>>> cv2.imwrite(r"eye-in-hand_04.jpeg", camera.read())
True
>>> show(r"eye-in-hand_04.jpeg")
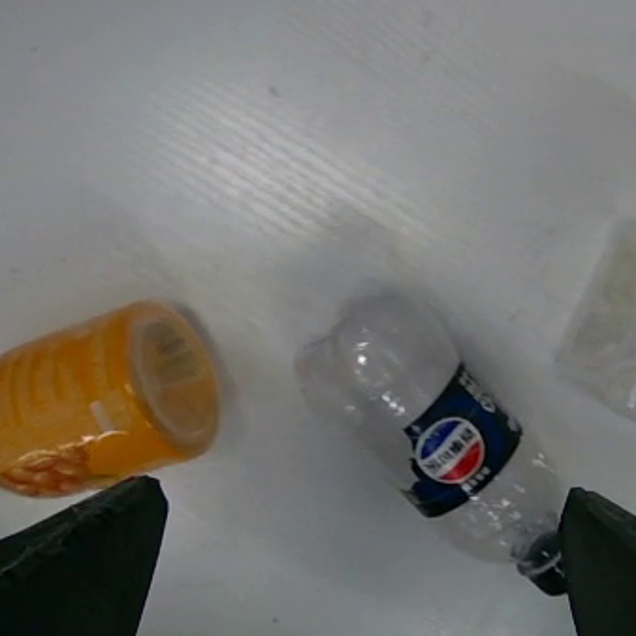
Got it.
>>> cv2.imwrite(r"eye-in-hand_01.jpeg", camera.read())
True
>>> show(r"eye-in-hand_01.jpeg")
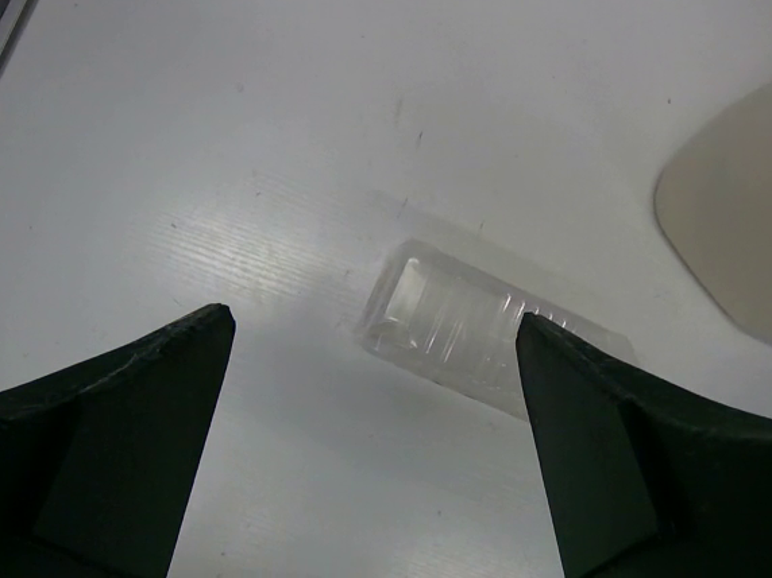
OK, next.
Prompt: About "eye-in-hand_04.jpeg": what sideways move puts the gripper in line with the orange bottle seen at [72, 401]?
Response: 10.6 centimetres to the left.

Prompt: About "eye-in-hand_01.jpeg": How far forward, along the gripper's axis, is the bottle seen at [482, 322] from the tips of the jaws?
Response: 14.3 centimetres.

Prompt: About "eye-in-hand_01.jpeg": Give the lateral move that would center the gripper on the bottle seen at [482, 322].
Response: 7.4 centimetres to the right.

